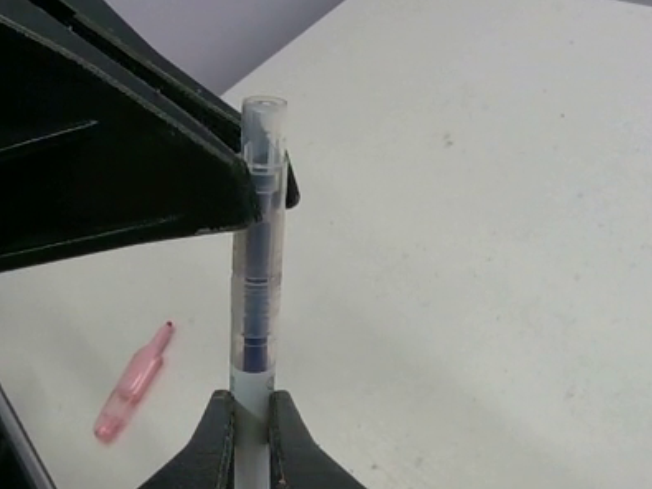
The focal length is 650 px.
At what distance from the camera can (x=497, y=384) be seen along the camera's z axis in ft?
1.455

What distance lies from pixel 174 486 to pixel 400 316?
1.387ft

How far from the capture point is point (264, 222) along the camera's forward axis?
11.8 cm

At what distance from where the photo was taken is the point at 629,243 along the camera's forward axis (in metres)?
0.494

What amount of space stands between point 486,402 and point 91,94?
0.373 m

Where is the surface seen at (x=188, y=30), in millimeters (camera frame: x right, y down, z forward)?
(-164, -253, 789)

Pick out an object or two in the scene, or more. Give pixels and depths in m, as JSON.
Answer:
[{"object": "pink marker", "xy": [132, 382], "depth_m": 0.519}]

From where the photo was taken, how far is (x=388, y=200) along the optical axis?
59.4 cm

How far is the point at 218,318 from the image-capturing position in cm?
55.4

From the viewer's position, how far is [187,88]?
12.9 cm

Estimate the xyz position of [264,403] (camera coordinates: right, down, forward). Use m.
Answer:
(-0.012, 0.032, 0.129)

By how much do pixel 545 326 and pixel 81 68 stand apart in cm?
40.6

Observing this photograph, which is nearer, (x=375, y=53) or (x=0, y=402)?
(x=0, y=402)

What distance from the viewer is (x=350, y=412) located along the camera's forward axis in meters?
0.457

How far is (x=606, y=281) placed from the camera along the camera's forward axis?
47.6cm

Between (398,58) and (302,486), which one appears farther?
(398,58)

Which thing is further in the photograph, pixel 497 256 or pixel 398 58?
pixel 398 58

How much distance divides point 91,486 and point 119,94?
433 mm
